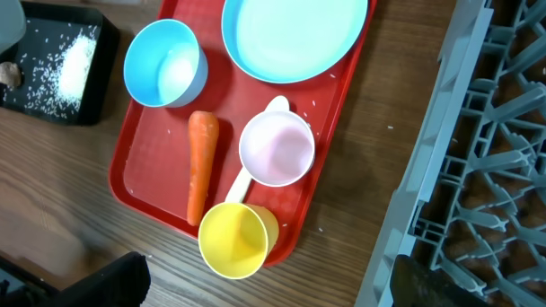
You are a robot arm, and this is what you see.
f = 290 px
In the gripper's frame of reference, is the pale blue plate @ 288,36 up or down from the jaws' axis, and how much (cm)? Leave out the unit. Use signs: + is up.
6.2
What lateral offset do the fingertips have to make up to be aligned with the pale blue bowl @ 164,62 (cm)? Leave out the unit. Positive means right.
-15.4
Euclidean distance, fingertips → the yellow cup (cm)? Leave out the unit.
26.7
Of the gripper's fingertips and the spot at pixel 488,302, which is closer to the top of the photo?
the gripper's fingertips
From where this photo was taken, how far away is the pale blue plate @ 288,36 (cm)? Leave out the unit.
37.5
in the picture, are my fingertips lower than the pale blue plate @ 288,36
yes
